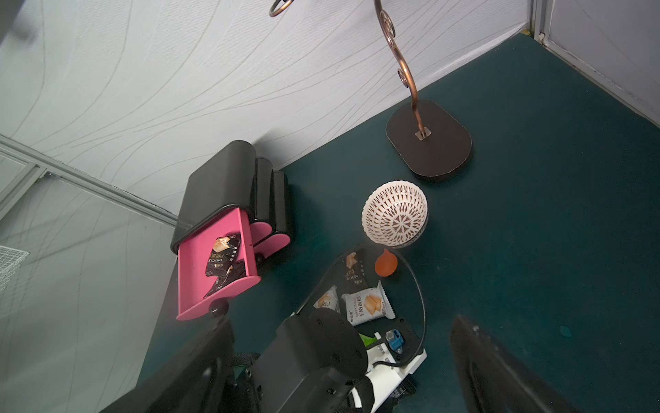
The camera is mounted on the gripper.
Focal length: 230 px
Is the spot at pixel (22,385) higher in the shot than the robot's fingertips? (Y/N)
N
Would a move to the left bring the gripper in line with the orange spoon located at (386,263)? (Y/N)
N
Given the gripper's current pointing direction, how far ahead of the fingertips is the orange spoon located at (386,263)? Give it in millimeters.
258 mm
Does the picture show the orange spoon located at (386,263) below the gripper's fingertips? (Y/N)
N
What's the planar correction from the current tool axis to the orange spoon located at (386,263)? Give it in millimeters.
88 mm to the right and 183 mm down
